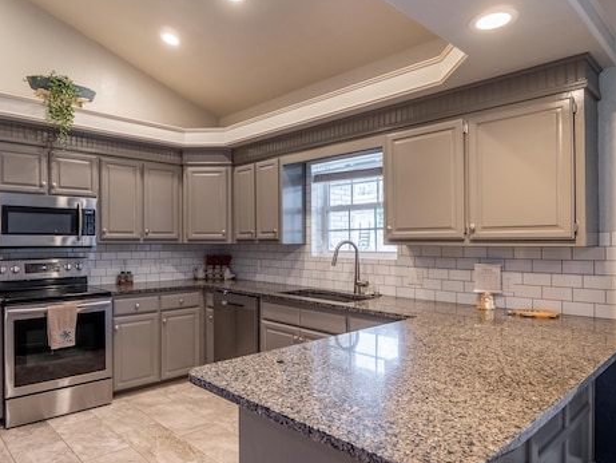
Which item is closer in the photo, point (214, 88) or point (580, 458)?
point (580, 458)

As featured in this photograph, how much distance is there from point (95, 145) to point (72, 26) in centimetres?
117

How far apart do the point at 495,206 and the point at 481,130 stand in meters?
0.46

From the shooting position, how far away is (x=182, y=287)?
3.89 meters

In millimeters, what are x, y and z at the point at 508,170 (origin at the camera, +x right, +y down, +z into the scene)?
(1114, -336, 2532)

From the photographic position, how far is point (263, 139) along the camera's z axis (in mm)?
4017

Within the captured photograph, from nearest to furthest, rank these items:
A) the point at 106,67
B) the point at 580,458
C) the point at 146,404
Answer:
the point at 580,458, the point at 146,404, the point at 106,67

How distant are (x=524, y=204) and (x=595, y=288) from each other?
0.62m

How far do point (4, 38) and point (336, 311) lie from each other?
11.7 feet

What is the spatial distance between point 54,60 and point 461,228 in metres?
3.73

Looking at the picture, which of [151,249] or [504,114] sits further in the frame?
[151,249]

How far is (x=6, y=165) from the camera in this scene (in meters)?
3.13

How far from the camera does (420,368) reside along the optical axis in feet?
4.68

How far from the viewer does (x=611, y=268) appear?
2469 mm

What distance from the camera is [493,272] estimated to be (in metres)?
2.86

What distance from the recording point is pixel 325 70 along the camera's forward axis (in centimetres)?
371

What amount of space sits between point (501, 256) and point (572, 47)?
122 centimetres

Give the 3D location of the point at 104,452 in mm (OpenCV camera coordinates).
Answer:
(-1282, 1396, 2511)

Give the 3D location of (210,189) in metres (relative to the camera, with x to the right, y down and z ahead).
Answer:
(-1.01, -0.43, 4.30)

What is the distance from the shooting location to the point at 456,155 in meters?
2.74

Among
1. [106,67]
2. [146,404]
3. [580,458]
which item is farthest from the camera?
[106,67]

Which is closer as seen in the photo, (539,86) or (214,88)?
(539,86)

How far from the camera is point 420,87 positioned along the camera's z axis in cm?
275
